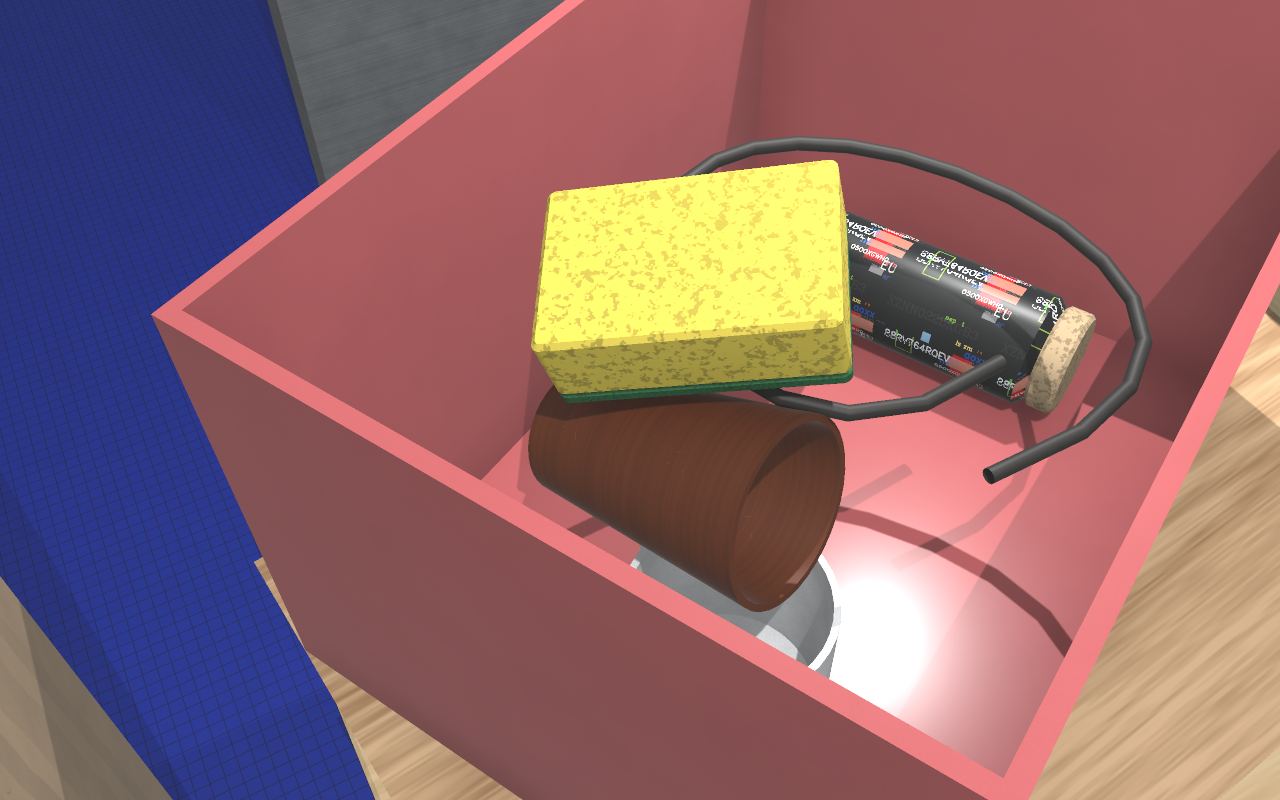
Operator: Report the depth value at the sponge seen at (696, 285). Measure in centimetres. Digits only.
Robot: 41.7
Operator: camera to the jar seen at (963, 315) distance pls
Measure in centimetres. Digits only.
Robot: 61.5
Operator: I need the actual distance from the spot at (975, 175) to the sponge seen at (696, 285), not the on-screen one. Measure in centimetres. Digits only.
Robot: 17.1
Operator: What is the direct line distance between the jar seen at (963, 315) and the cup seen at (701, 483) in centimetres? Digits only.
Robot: 24.8
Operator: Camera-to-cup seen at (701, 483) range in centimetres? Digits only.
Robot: 42.6
